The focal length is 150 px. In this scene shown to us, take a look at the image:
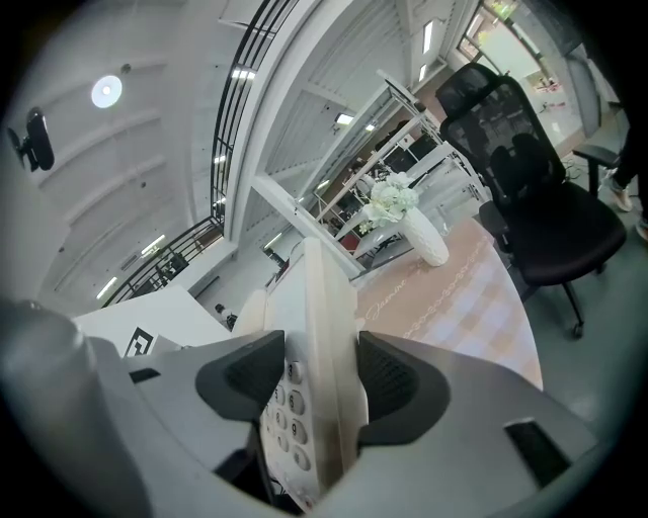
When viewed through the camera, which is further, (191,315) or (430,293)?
(191,315)

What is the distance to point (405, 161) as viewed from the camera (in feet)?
5.773

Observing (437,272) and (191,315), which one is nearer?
(437,272)

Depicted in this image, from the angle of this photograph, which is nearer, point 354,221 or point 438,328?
point 438,328

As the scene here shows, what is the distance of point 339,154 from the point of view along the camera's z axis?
1901 mm

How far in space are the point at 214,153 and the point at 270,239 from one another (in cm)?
335.1

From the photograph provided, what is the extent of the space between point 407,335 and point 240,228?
3611mm

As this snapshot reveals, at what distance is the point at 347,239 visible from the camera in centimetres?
256.1

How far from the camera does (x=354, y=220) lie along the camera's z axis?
6.939 ft

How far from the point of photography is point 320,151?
11.790 feet

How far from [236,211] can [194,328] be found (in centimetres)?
225.8

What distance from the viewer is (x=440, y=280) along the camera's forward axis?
0.265 metres

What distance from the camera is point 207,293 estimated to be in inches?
141.84

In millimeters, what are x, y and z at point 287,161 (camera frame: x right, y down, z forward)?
(-756, -1951, 2901)

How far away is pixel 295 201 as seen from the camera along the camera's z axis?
215.3 cm

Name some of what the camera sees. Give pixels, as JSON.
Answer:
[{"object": "telephone", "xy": [315, 323]}]

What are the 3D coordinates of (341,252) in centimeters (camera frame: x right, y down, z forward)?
(28.8, -1.8, 231.3)

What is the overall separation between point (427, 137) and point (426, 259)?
2164mm
